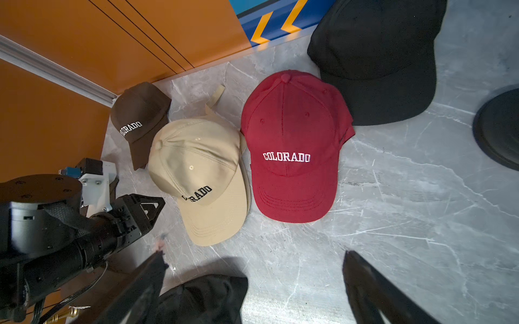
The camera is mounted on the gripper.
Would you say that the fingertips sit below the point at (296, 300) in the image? No.
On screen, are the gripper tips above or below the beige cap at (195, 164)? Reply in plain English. The gripper tips appear below the beige cap at (195, 164) in the frame.
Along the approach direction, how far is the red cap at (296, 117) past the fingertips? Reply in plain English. Around 205 millimetres to go.
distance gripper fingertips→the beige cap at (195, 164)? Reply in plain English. 282 millimetres in a straight line.
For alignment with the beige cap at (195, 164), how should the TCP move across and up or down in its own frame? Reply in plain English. Move the gripper 115 millimetres left and 79 millimetres down.
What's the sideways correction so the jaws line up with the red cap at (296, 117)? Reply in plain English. Estimate: 61 millimetres right.
